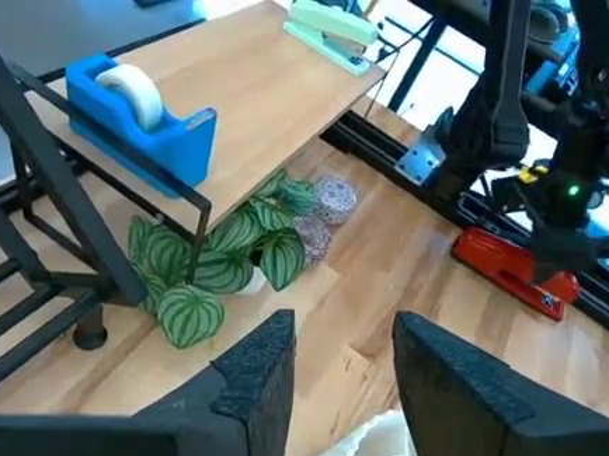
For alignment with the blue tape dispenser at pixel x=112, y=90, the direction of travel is left.
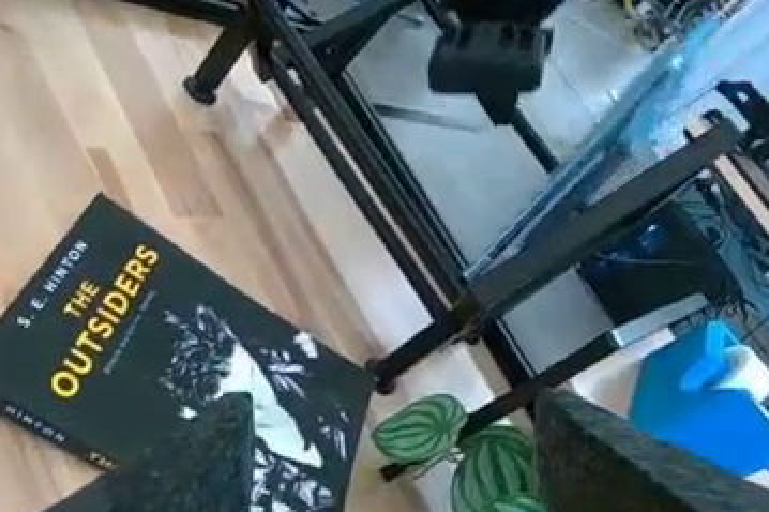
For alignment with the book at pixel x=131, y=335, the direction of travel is left.
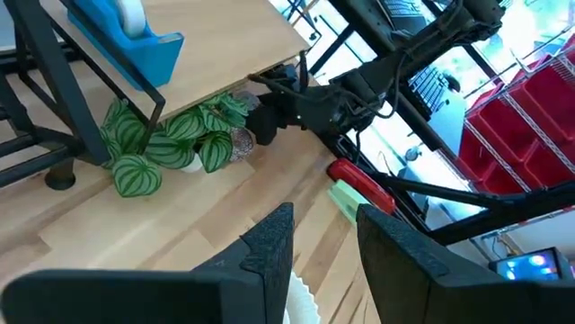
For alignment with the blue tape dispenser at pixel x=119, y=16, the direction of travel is left.
